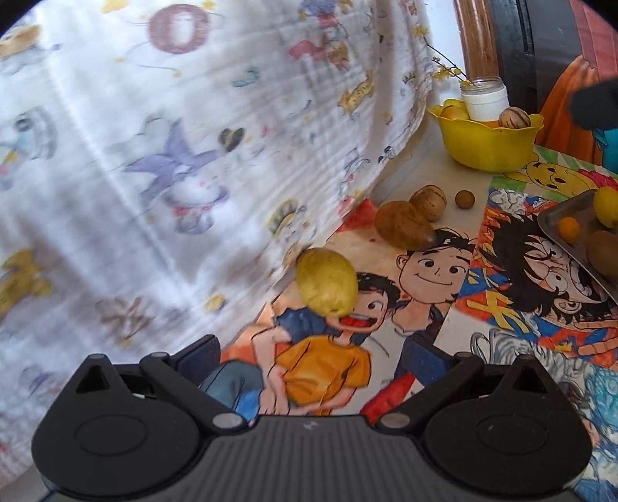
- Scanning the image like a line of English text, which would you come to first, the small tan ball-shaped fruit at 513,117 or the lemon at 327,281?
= the lemon
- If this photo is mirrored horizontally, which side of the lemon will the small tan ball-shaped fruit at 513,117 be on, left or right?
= left
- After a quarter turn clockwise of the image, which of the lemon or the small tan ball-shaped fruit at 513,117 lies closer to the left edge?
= the lemon
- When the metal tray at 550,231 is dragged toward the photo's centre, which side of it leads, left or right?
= left
